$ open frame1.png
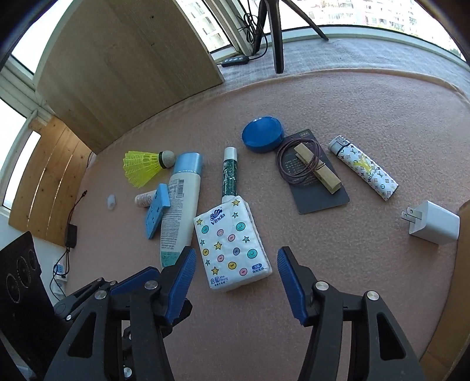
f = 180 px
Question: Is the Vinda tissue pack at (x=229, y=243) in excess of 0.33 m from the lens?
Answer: nope

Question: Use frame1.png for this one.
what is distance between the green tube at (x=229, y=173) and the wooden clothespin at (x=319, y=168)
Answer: The straight-line distance between the green tube at (x=229, y=173) and the wooden clothespin at (x=319, y=168) is 0.092 m.

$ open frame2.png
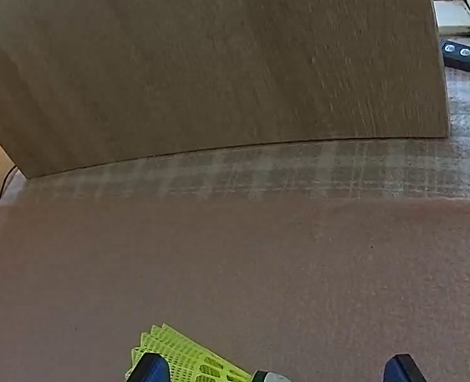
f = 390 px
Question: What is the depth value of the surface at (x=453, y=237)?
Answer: The surface at (x=453, y=237) sits 0.189 m from the camera.

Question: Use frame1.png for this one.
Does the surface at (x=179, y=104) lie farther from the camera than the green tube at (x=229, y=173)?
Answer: yep

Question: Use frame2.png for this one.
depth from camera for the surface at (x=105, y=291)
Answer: The surface at (x=105, y=291) lies at roughly 0.299 m from the camera.

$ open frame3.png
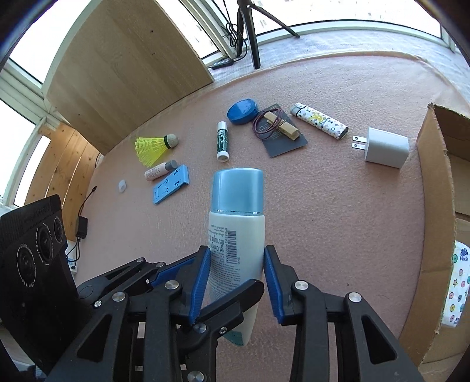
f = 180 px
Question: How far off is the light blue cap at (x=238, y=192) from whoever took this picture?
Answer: The camera's distance to the light blue cap at (x=238, y=192) comes out to 0.110 m.

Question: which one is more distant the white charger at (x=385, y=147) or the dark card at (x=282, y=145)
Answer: Looking at the white charger at (x=385, y=147) and the dark card at (x=282, y=145), the one further back is the dark card.

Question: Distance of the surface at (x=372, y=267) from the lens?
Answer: Along the camera's viewing axis, the surface at (x=372, y=267) is 0.123 m out.

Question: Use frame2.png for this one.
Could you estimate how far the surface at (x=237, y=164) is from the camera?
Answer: The range from the camera to the surface at (x=237, y=164) is 0.313 m.

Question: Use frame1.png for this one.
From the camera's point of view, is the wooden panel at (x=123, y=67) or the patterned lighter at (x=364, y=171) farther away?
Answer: Of the patterned lighter at (x=364, y=171) and the wooden panel at (x=123, y=67), the camera is farther from the wooden panel.

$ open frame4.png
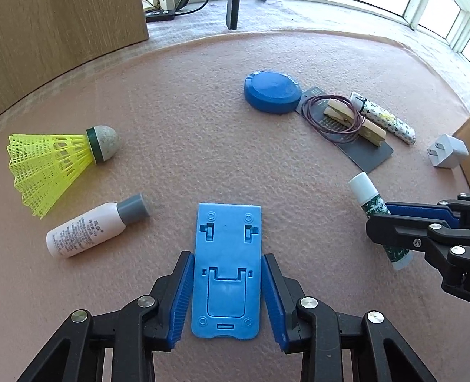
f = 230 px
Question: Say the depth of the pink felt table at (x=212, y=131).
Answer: The camera is separated from the pink felt table at (x=212, y=131) by 0.168 m.

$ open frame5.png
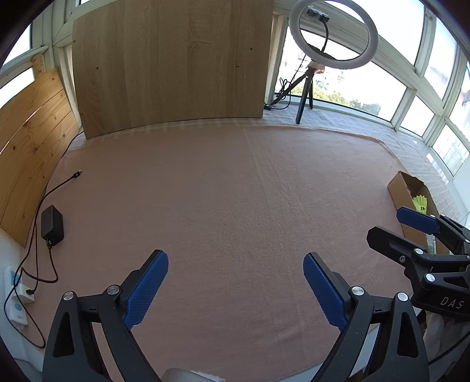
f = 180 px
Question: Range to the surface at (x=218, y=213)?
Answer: From the lens, the surface at (x=218, y=213) is about 0.291 m away.

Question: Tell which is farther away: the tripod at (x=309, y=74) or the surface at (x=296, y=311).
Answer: Between the surface at (x=296, y=311) and the tripod at (x=309, y=74), the one that lies farther from the camera is the tripod at (x=309, y=74).

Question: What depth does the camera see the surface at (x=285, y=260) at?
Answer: The surface at (x=285, y=260) appears at a camera distance of 0.252 m.

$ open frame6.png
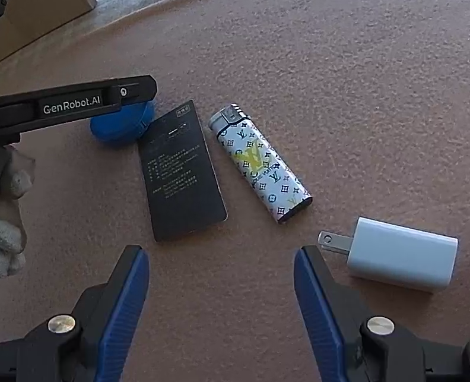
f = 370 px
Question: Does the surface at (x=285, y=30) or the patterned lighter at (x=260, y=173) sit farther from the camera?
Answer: Measured from the camera, the farther of the surface at (x=285, y=30) and the patterned lighter at (x=260, y=173) is the surface at (x=285, y=30).

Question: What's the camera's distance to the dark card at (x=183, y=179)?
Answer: The camera's distance to the dark card at (x=183, y=179) comes out to 0.230 m.

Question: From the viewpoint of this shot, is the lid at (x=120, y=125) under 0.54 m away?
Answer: yep

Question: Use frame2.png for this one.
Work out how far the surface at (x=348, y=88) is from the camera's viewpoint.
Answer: The surface at (x=348, y=88) is at a depth of 0.249 m.

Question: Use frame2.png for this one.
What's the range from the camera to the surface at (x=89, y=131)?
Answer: From where the picture was taken, the surface at (x=89, y=131) is about 0.396 m away.

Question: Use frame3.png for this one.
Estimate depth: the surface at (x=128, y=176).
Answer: The surface at (x=128, y=176) sits 0.381 m from the camera.

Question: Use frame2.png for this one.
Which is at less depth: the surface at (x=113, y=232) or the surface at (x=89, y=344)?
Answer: Out of the surface at (x=113, y=232) and the surface at (x=89, y=344), closest to the camera is the surface at (x=89, y=344).

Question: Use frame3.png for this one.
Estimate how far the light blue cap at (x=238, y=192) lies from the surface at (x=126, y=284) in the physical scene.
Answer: distance from the surface at (x=126, y=284) to the light blue cap at (x=238, y=192) is roughly 0.106 m

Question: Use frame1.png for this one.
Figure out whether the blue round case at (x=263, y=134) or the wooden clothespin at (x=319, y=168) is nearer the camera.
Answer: Between the wooden clothespin at (x=319, y=168) and the blue round case at (x=263, y=134), the one that comes first in depth is the wooden clothespin.

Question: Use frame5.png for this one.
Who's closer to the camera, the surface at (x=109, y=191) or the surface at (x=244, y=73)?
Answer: Weighing the surface at (x=109, y=191) against the surface at (x=244, y=73) for camera distance, the nearer is the surface at (x=109, y=191).

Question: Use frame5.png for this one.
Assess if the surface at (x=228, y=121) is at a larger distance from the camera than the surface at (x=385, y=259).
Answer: yep

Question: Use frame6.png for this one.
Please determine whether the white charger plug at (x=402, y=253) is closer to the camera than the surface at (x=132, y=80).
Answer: yep

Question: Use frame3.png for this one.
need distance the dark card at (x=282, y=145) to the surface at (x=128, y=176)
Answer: The segment joining the dark card at (x=282, y=145) and the surface at (x=128, y=176) has a length of 0.359 m.

